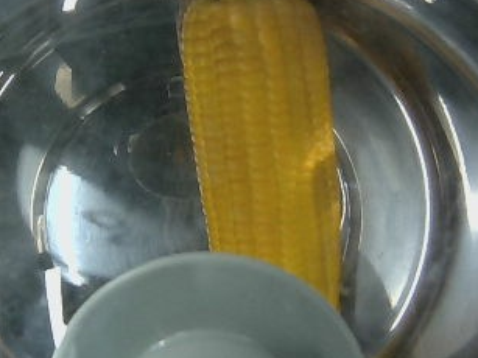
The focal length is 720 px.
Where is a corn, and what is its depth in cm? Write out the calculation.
Position in the image: (262, 142)
Endpoints: (194, 158), (337, 143)
Apparent span = sqrt((337 - 194)**2 + (158 - 143)**2) = 144 px
Actual span ~ 4.9 cm
Depth = focal length * actual span / apparent span = 720 * 4.9 / 144 = 24.5 cm
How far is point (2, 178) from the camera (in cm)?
28.2
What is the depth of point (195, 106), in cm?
24.5
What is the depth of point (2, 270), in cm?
28.9
